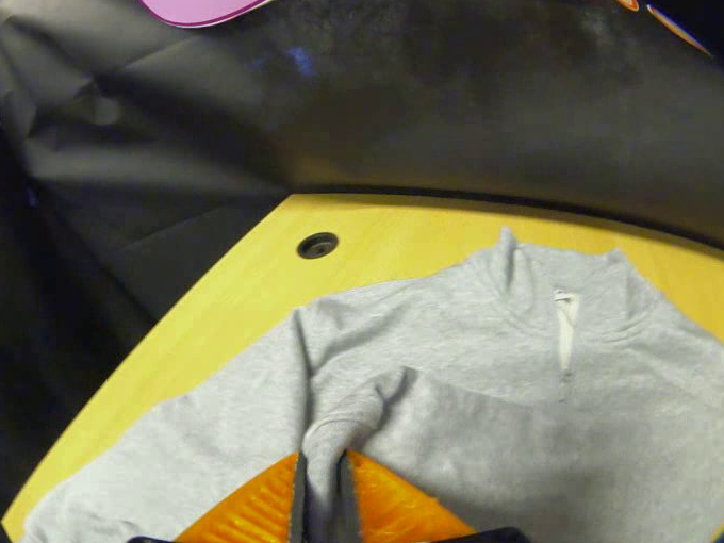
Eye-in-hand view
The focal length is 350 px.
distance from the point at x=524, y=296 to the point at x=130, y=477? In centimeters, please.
Best guess: 37.1 centimeters.

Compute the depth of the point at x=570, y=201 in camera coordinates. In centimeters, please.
I'd say 34.4 centimeters.

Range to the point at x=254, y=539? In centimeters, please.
5.8 centimeters from the camera.

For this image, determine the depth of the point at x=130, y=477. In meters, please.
The depth is 0.180 meters.

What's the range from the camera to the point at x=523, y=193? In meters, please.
I'd say 0.367 meters.

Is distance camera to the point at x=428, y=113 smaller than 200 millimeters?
no

